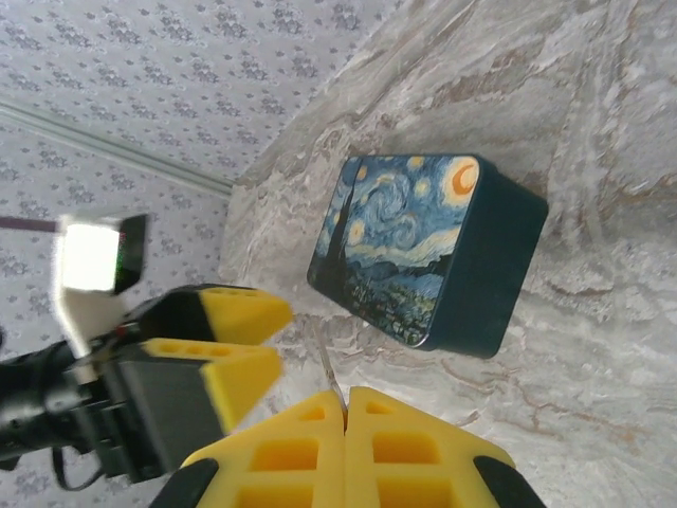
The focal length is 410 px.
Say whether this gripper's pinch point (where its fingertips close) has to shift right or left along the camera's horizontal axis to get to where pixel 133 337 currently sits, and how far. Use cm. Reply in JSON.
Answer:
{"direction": "left", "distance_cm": 11.6}

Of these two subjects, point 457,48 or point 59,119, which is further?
point 59,119

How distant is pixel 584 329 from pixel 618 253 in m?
0.05

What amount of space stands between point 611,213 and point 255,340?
0.24 meters

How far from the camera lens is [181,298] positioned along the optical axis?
0.28 metres

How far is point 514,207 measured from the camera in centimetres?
26.8

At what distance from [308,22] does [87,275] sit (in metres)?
0.54

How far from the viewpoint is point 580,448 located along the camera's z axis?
0.23 m

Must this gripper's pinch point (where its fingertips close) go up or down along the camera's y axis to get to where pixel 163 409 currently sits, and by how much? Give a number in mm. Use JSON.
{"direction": "down", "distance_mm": 34}

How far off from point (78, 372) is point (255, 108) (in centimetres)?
67.3

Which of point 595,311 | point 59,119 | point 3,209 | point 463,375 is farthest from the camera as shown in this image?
point 59,119

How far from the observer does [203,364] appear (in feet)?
0.60

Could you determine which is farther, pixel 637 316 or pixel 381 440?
pixel 637 316

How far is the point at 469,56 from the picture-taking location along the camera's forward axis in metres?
0.40

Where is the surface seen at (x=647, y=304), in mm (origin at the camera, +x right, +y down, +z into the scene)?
(169, 27, 224)

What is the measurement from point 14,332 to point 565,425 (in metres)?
0.85

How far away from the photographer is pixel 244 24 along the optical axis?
61.7 centimetres

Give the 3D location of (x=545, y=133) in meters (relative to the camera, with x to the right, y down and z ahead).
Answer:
(0.154, -0.090, 0.307)

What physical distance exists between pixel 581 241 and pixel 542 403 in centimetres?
10.6

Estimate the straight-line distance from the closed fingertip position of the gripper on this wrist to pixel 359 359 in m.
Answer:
0.33

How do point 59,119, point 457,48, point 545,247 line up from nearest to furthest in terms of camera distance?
point 545,247
point 457,48
point 59,119

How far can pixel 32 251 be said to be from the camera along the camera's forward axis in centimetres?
76.7

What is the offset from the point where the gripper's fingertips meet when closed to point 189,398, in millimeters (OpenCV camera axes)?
(-68, 29, 90)

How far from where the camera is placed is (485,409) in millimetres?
288

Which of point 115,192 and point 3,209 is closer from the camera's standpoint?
point 3,209

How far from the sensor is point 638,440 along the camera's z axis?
8.34 inches

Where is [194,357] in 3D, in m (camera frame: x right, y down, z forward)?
(-0.067, 0.047, 0.190)
